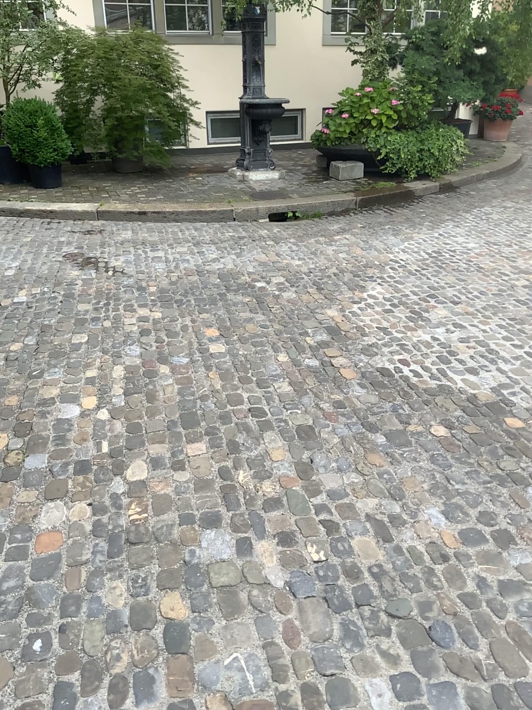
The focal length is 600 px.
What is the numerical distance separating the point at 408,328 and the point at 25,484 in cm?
251

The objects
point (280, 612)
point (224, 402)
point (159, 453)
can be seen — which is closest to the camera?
point (280, 612)

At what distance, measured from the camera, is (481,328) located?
391cm

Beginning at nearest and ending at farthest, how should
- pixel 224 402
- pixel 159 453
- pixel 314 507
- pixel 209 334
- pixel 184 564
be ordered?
pixel 184 564, pixel 314 507, pixel 159 453, pixel 224 402, pixel 209 334

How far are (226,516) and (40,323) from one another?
2.26 metres

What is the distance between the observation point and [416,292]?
454 cm

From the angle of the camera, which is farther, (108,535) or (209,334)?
(209,334)

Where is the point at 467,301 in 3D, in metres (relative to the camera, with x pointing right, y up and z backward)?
(1.47, 0.39, -4.38)

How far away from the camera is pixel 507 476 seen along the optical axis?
252 centimetres

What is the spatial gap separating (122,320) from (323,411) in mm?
1671

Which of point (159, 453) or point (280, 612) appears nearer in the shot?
point (280, 612)

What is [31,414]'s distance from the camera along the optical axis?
2.89 meters

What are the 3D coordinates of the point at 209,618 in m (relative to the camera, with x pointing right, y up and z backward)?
(-0.17, -0.80, -1.86)

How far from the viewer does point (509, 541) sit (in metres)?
2.16

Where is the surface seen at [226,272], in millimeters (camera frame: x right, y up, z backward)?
(-322, 680, -4952)

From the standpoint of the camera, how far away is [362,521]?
226cm

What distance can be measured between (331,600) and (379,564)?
241 mm

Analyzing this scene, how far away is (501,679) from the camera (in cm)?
169

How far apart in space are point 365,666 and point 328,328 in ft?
7.97

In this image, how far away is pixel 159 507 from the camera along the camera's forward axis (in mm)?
2317

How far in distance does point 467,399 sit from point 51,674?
225 cm

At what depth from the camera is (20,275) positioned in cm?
488

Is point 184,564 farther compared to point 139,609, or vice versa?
point 184,564
